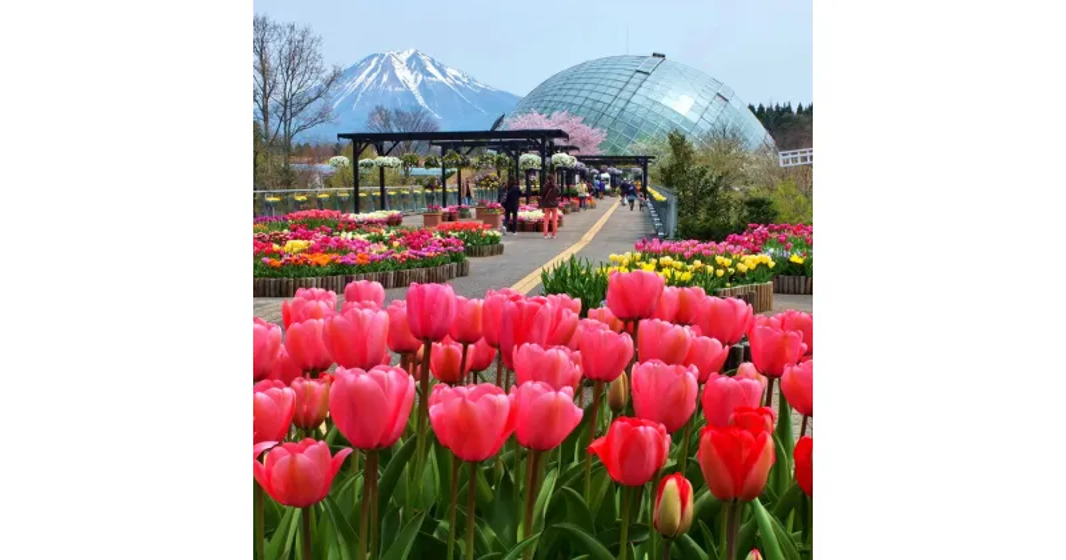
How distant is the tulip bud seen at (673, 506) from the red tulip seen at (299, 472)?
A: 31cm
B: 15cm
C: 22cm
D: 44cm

A

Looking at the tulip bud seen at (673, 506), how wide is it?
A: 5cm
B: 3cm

B

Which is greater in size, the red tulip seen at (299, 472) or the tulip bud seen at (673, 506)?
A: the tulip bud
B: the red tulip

B

